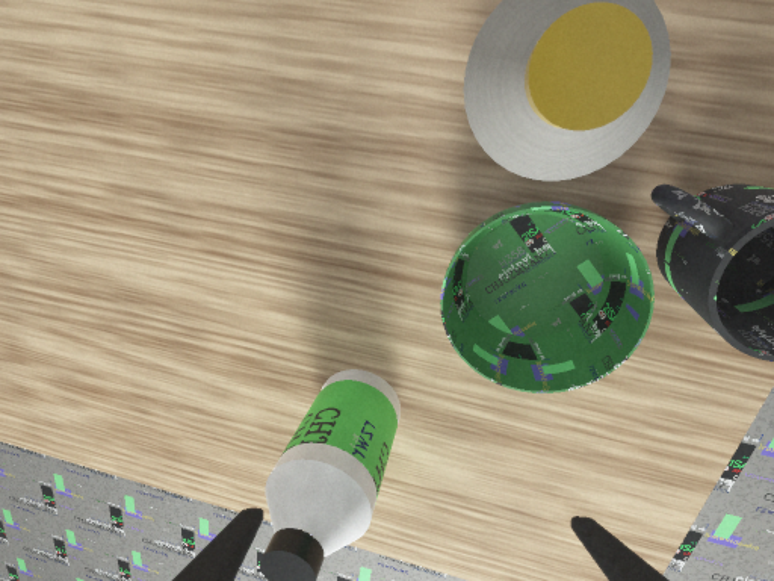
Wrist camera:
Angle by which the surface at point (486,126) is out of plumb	37 degrees
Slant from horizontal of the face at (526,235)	0 degrees
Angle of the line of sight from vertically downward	25 degrees
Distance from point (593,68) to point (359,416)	235 mm
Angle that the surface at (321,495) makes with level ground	54 degrees
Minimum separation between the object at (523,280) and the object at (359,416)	79 mm
